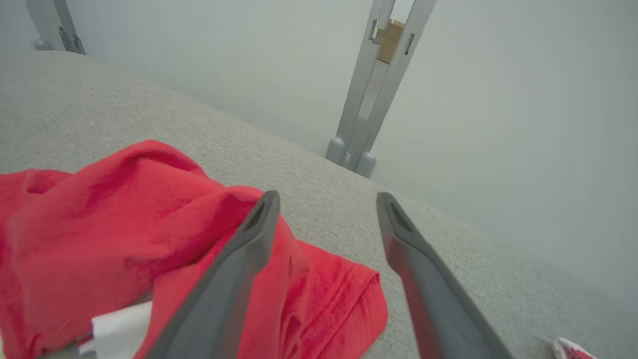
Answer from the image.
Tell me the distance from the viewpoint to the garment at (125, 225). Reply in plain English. The garment at (125, 225) sits 14.7 centimetres from the camera.
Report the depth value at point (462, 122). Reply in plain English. Seen from the camera, point (462, 122) lies at a depth of 48.4 centimetres.
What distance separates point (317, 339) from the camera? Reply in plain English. Point (317, 339) sits 15.6 centimetres from the camera.
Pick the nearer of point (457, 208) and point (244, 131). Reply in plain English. The nearer to the camera, of point (457, 208) and point (244, 131), is point (244, 131).
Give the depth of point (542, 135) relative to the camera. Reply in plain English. The camera is separated from point (542, 135) by 43.9 centimetres.
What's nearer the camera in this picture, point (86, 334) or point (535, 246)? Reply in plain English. In the comparison between point (86, 334) and point (535, 246), the closer to the camera is point (86, 334).
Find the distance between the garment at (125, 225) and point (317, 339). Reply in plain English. Straight-line distance, the garment at (125, 225) to point (317, 339): 13.9 centimetres.
